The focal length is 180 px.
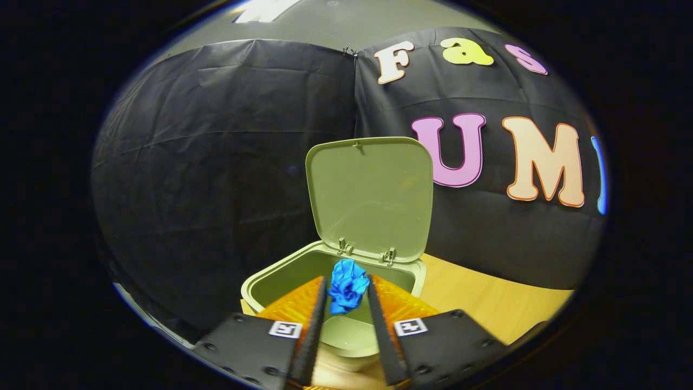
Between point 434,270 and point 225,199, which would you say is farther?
point 225,199

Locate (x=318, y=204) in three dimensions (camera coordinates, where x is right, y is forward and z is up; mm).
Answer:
(-40, 281, 15)

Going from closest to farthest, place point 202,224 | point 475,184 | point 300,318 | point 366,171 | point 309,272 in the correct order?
point 300,318 → point 366,171 → point 309,272 → point 475,184 → point 202,224

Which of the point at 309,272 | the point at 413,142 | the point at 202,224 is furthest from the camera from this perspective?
the point at 202,224

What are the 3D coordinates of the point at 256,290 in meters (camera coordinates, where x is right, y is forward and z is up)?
(-0.107, 0.181, -0.110)

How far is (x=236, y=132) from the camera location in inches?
30.59

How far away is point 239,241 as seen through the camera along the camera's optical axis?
0.871m

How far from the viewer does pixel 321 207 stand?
0.918 ft

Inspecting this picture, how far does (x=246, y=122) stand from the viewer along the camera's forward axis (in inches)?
30.88

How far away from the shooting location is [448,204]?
597 millimetres

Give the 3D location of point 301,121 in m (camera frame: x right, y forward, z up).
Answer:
(-0.232, 0.849, 0.570)

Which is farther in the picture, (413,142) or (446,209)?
(446,209)

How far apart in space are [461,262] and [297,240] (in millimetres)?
802

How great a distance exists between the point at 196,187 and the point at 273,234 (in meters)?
0.555

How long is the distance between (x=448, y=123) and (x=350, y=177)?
55.8 cm

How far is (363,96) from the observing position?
2.639ft

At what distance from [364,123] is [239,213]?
0.879m

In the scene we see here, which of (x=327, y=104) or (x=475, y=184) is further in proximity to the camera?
(x=327, y=104)

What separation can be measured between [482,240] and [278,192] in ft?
3.109

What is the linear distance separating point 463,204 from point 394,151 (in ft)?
1.713

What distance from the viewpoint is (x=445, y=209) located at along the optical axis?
61.2 cm

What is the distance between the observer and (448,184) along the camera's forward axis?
0.574 meters

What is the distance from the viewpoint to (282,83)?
77.5 cm
